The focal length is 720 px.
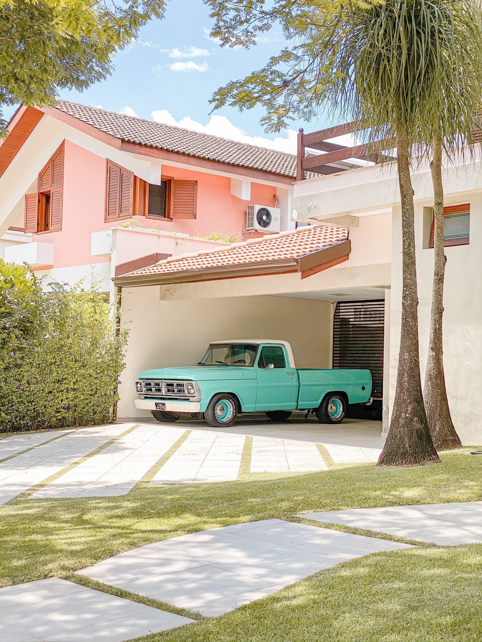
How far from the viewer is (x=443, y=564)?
13.8 ft

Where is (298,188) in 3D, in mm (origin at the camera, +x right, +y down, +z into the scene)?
(992, -2288, 12375)

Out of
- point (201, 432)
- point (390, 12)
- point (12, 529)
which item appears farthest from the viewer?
point (201, 432)

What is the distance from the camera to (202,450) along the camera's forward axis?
10852 mm

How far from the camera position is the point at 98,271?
17.6 m

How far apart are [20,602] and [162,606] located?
793 millimetres

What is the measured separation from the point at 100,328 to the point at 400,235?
640cm

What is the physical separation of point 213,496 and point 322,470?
2.38m

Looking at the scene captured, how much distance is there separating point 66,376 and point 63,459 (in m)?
4.10

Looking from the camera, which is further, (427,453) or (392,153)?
(392,153)

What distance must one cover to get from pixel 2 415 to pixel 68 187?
8.97 m

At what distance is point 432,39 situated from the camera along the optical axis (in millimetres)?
7520

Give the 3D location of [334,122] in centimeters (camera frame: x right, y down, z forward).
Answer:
(107, -229, 826)

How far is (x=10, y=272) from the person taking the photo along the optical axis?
13.9 meters

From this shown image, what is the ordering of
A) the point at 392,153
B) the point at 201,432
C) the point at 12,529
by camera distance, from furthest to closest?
1. the point at 201,432
2. the point at 392,153
3. the point at 12,529

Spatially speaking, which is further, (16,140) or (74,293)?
(16,140)

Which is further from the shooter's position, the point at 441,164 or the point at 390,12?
the point at 441,164

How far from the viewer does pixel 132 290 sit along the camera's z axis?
1653cm

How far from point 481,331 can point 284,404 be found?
220 inches

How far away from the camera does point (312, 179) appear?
12078 mm

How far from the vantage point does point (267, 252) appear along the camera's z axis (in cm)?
1416

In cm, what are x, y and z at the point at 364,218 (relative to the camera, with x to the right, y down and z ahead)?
(223, -186, 1296)

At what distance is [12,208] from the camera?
899 inches
